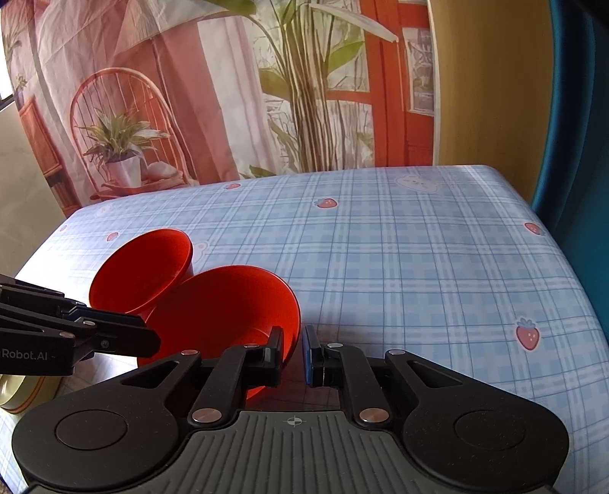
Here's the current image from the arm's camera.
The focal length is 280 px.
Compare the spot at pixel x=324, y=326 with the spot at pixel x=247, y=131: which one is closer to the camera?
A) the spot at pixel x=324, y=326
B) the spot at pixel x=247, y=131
A
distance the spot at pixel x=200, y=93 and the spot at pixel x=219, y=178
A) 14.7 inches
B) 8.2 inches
B
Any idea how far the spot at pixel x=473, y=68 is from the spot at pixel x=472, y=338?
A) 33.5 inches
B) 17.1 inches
B
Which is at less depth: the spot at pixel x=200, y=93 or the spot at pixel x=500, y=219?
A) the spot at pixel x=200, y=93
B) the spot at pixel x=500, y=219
B
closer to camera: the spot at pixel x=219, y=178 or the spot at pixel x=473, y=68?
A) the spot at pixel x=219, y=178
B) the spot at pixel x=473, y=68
B
